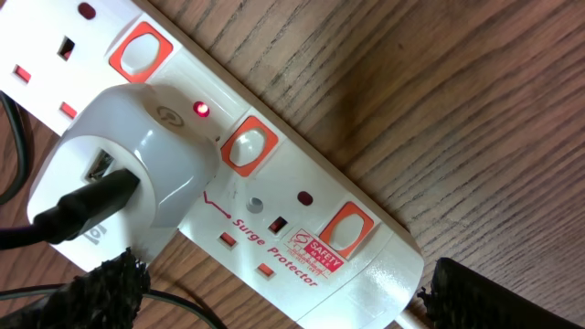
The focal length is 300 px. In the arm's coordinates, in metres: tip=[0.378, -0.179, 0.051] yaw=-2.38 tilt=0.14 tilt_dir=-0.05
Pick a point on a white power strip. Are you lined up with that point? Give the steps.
White power strip: at (283, 219)
Going straight down, the gripper lands at: (297, 223)
Gap right in the picture ≈ -0.006 m
Gap up in the picture ≈ 0.001 m
Picture right, in the arm's axes = (cos(yaw), sin(yaw)) = (cos(-2.38), sin(-2.38)) = (-0.724, -0.690)
Picture up, in the arm's axes = (-sin(yaw), cos(yaw)) = (0.690, -0.724)
Move = gap right × picture right + gap up × picture up = -0.006 × (-0.724, -0.690) + 0.001 × (0.690, -0.724) = (0.005, 0.003) m
Target = tip + move = (0.378, -0.179) + (0.005, 0.003) = (0.383, -0.176) m
Distance to move = √(0.005² + 0.003²) = 0.006 m
Lined up (within 0.02 m)? 0.006 < 0.02, so yes
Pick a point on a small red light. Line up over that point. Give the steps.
Small red light: at (199, 106)
Going straight down, the gripper lands at: (297, 223)
Gap right in the picture ≈ -0.039 m
Gap up in the picture ≈ 0.048 m
Picture right, in the arm's axes = (cos(yaw), sin(yaw)) = (cos(-2.38), sin(-2.38)) = (-0.724, -0.690)
Picture up, in the arm's axes = (-sin(yaw), cos(yaw)) = (0.690, -0.724)
Move = gap right × picture right + gap up × picture up = -0.039 × (-0.724, -0.690) + 0.048 × (0.690, -0.724) = (0.061, -0.008) m
Target = tip + move = (0.378, -0.179) + (0.061, -0.008) = (0.439, -0.187) m
Distance to move = √(0.061² + (-0.008)²) = 0.062 m
Lined up to begin with (within 0.02 m)? 0.062 ≥ 0.02, so no
